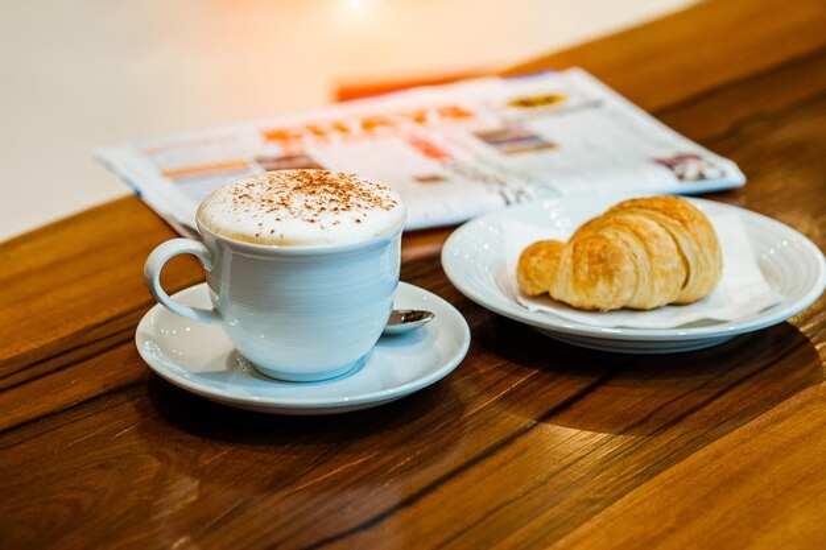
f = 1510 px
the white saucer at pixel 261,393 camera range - 25.5 inches.
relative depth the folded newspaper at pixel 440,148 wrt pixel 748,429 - 13.4 inches.
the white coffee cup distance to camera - 24.8 inches.
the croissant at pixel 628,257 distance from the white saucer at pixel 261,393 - 7.9 inches.
